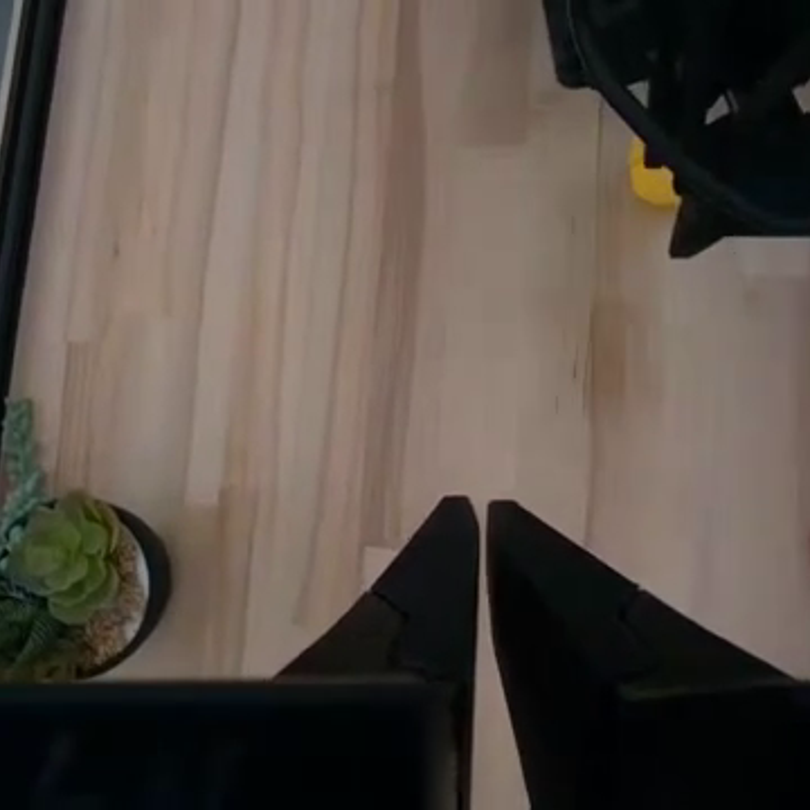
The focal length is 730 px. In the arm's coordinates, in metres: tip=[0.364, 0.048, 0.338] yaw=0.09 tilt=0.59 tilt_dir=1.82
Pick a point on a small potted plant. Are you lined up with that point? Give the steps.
Small potted plant: at (46, 608)
Where the gripper would land: (494, 571)
Gap right in the picture ≈ -0.241 m
Gap up in the picture ≈ -0.021 m
Picture right, in the arm's axes = (cos(yaw), sin(yaw)) = (cos(0.09), sin(0.09)) = (0.996, 0.090)
Picture up, in the arm's axes = (-sin(yaw), cos(yaw)) = (-0.090, 0.996)
Move = gap right × picture right + gap up × picture up = -0.241 × (0.996, 0.090) + (-0.021) × (-0.090, 0.996) = (-0.238, -0.043) m
Target = tip + move = (0.364, 0.048) + (-0.238, -0.043) = (0.126, 0.005) m
Distance to move = √((-0.238)² + (-0.043)²) = 0.242 m
Lined up (within 0.02 m)? 0.242 ≥ 0.02, so no
